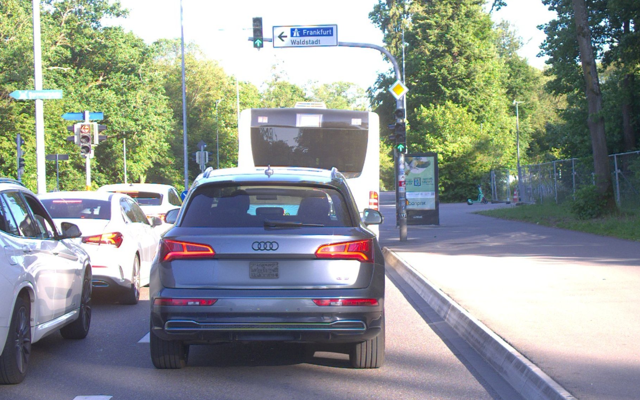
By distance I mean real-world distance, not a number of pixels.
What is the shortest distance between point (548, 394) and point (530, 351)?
1.57 metres

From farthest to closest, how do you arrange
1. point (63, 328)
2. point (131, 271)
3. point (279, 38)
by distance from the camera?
point (279, 38) → point (131, 271) → point (63, 328)

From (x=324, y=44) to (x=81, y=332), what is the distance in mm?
21366

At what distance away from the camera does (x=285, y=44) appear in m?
32.2

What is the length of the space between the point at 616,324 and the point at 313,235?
3773 mm

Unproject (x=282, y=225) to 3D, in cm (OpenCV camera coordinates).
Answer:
(-27, 18, 894)

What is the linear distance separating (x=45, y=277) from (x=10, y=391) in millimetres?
999

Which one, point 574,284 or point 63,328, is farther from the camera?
point 574,284

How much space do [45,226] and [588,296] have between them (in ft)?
21.7

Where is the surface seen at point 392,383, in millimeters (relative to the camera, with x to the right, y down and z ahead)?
(551, 1383, 9216)

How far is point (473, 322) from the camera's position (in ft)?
40.0

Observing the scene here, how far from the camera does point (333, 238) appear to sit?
897 cm

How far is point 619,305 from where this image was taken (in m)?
12.8

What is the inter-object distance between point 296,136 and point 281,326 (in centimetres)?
1244

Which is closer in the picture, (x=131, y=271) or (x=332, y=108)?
(x=131, y=271)

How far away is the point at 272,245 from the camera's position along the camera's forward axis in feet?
29.1

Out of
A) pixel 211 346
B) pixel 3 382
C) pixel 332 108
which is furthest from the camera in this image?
pixel 332 108

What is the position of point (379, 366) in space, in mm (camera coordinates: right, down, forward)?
(464, 1288, 9458)

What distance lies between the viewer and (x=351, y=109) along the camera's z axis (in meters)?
21.2

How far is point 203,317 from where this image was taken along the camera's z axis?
8.79 metres

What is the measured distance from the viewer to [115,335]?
39.7 feet

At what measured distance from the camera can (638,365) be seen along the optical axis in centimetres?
880

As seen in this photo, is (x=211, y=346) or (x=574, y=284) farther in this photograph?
(x=574, y=284)
